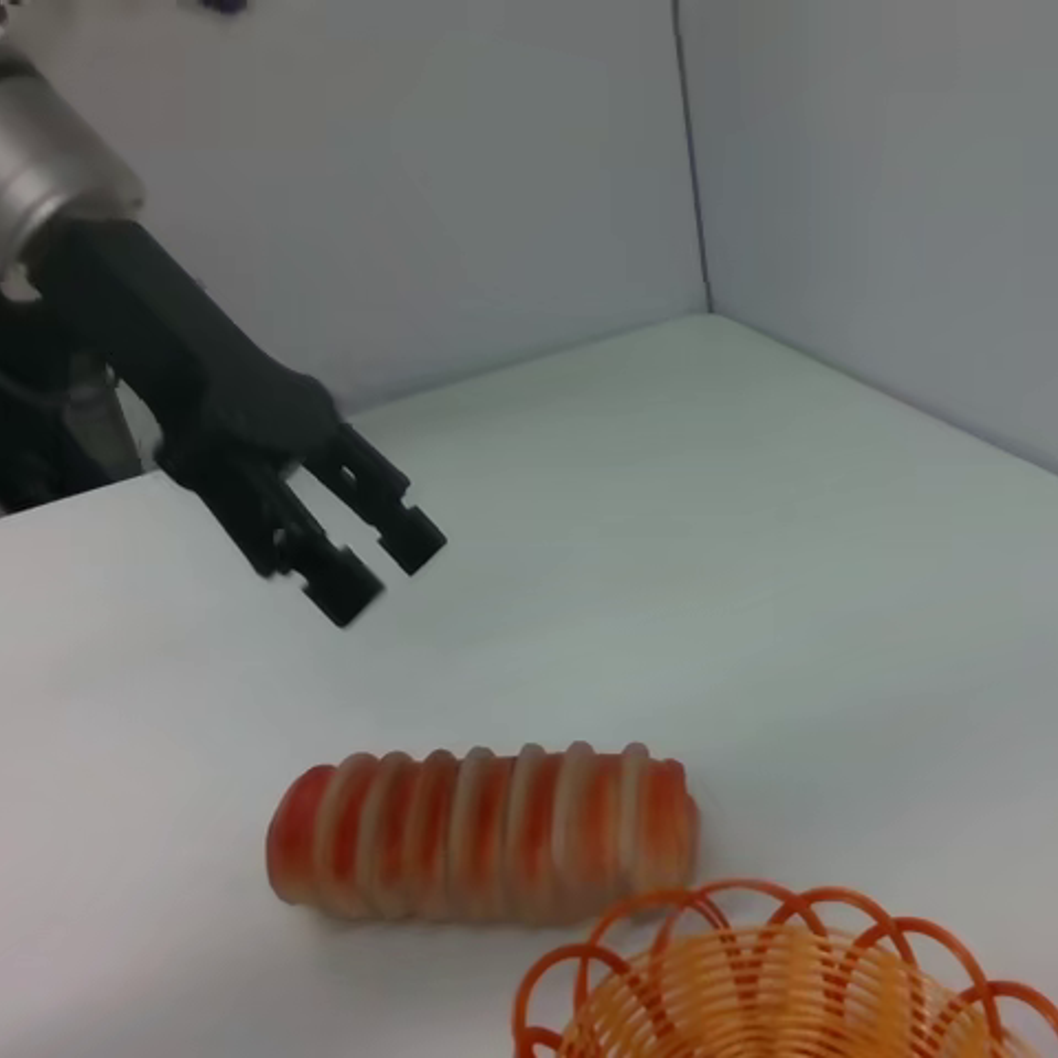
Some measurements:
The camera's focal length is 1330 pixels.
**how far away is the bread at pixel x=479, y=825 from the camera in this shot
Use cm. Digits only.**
43

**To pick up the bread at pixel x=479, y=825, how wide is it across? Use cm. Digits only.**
6

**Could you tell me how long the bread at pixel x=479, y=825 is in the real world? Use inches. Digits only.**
6

